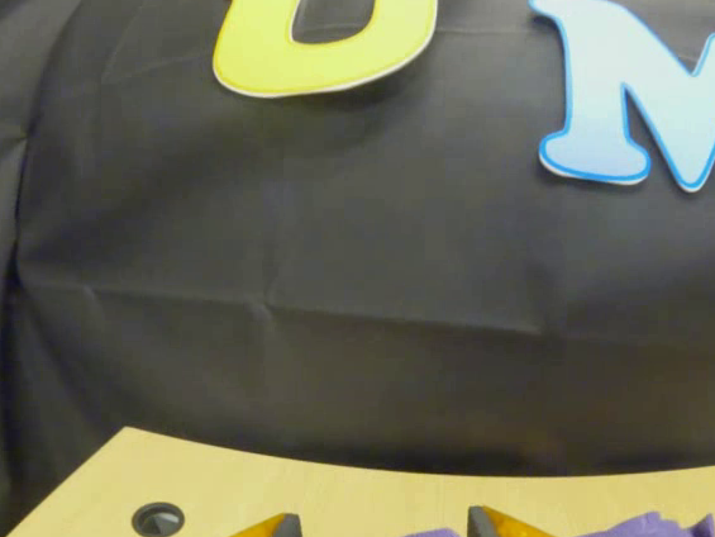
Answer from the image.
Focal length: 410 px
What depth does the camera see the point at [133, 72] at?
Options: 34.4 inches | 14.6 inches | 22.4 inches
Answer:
22.4 inches
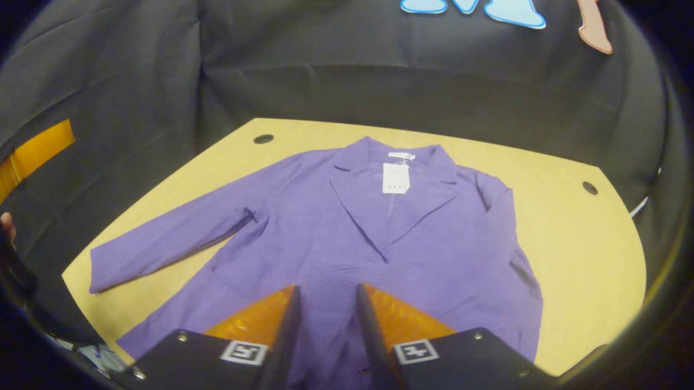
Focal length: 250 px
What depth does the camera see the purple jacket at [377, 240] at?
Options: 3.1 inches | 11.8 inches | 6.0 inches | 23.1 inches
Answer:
11.8 inches
